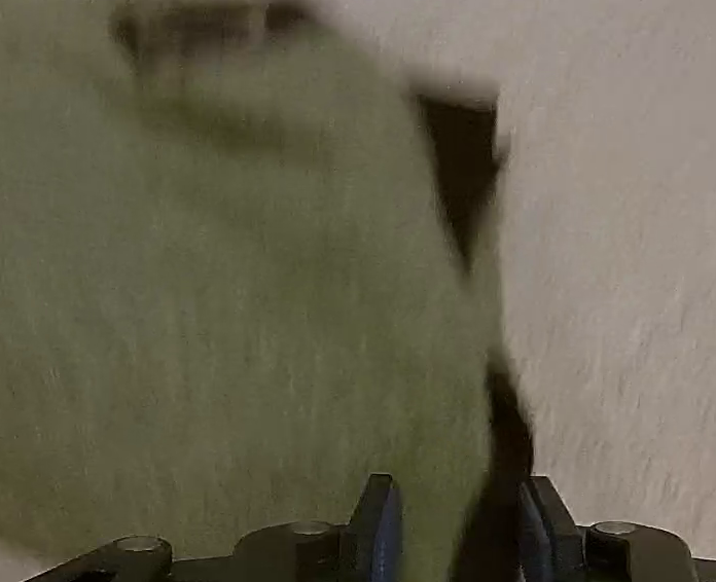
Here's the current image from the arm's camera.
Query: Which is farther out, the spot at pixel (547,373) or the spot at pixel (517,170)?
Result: The spot at pixel (517,170) is farther.
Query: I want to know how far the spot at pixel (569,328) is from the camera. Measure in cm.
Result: Close to 24.8cm.
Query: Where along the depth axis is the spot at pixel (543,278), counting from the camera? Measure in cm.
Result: Depth: 26.3cm.
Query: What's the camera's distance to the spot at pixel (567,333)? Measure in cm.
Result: The spot at pixel (567,333) sits about 24.7cm away.
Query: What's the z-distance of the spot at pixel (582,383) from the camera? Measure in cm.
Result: About 23.4cm.
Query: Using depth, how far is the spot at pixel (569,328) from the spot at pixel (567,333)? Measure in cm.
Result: About 0.2cm apart.
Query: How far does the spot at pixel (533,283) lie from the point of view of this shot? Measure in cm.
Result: It's roughly 26.2cm from the lens.
